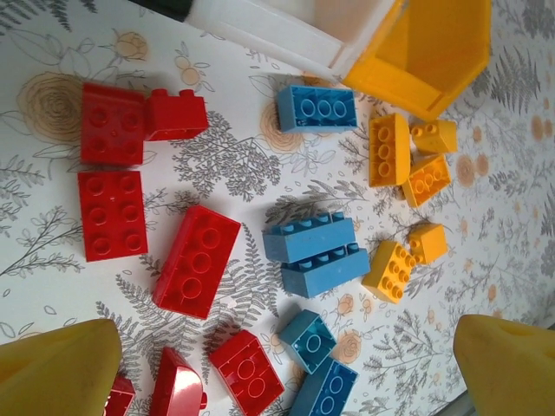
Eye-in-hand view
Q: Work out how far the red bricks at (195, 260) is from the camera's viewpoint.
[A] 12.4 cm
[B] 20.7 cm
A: B
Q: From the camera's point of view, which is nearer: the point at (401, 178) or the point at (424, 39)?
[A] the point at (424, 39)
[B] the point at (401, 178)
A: B
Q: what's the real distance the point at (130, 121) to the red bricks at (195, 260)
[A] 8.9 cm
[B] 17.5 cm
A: A
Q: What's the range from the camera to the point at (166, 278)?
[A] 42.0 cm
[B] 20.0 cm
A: B
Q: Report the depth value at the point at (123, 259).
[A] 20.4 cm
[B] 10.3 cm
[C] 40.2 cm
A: A
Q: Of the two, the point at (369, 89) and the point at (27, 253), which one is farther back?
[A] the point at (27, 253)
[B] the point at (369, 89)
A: B
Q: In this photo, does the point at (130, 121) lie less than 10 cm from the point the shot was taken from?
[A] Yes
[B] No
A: B
